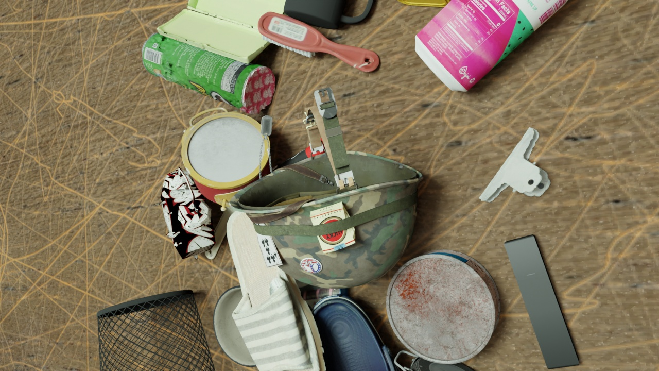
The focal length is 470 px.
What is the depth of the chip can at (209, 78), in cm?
72.7
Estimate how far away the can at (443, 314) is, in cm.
57.8
